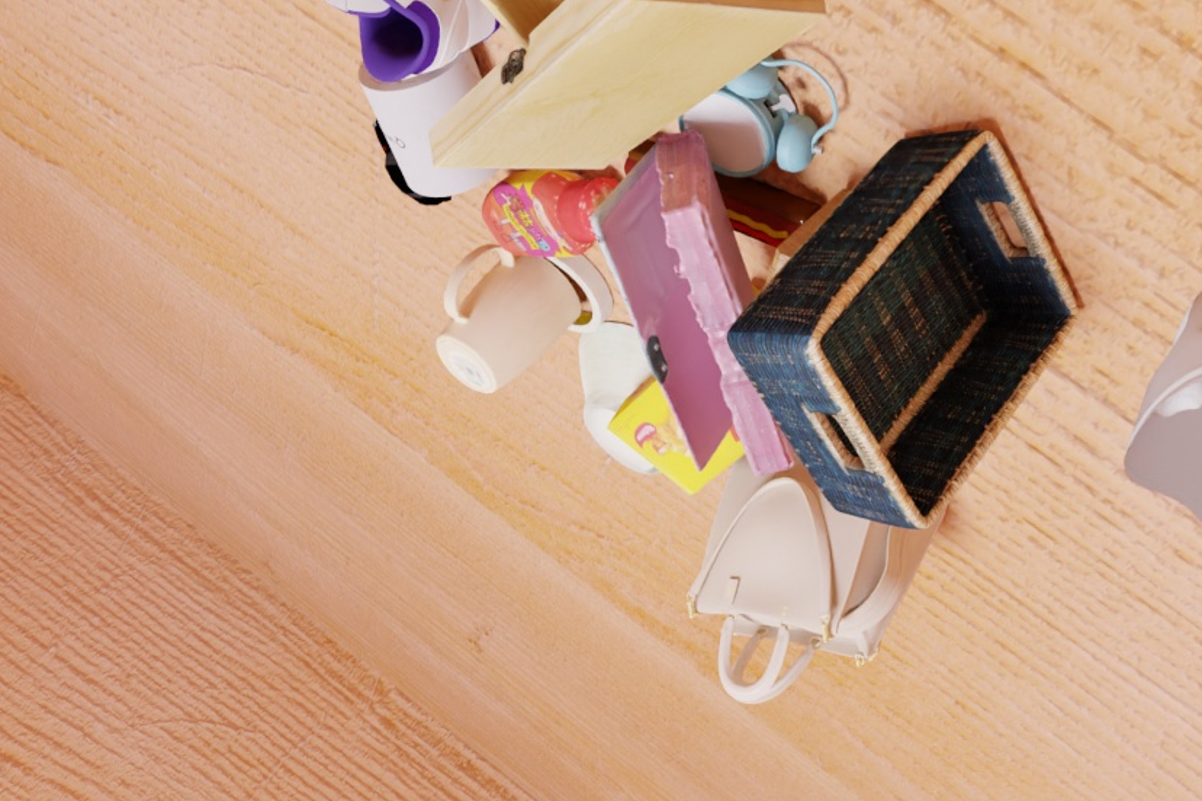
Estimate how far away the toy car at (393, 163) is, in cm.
112.3
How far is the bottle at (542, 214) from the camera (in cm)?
102.8
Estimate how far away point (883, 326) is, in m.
0.72
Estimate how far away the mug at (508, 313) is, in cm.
109.5
